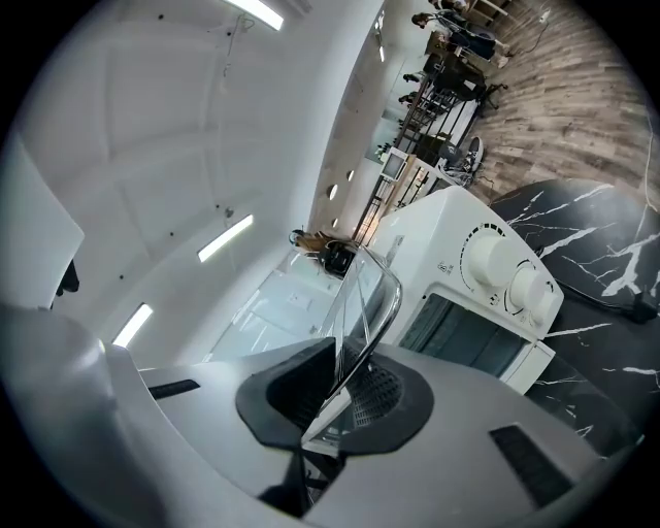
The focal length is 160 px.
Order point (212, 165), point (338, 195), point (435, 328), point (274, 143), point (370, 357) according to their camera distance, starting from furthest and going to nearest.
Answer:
point (338, 195), point (274, 143), point (212, 165), point (435, 328), point (370, 357)

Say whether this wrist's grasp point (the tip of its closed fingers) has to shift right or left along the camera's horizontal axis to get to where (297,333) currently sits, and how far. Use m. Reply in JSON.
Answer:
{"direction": "left", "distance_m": 0.694}

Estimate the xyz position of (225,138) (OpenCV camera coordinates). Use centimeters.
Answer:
(-188.6, -212.0, 188.9)

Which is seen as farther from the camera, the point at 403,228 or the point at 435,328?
the point at 435,328

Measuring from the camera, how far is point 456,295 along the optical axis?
9.9 centimetres

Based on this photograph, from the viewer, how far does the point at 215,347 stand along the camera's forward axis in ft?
6.701

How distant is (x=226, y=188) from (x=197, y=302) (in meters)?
2.283

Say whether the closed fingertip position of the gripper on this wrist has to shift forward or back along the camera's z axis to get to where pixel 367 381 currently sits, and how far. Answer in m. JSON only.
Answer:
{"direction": "back", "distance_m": 0.031}

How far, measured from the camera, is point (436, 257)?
0.303 feet

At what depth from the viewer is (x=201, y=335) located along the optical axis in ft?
6.729

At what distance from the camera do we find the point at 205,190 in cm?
211.2

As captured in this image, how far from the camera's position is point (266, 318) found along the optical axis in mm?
2673

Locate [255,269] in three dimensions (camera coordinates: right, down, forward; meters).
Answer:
(-1.854, 0.143, 3.324)

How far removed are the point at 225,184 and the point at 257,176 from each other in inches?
29.87

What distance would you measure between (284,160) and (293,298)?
2915mm

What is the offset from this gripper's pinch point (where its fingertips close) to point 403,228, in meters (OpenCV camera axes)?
(0.079, -0.090, 0.051)

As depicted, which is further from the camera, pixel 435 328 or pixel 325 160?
pixel 325 160

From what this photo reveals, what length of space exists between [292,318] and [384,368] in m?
3.049

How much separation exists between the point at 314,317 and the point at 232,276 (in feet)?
6.568

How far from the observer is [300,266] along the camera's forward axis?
383.1 centimetres

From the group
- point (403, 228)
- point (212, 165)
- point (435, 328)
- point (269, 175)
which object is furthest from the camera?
point (269, 175)

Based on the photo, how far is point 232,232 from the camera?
7.438ft

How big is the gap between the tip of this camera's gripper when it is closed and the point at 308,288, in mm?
3394

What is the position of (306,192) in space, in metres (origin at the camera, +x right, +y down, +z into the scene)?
(-0.645, -1.550, 3.193)

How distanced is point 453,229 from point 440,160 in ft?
10.362

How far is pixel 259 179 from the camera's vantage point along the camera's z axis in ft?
9.931

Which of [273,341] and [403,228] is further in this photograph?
[273,341]
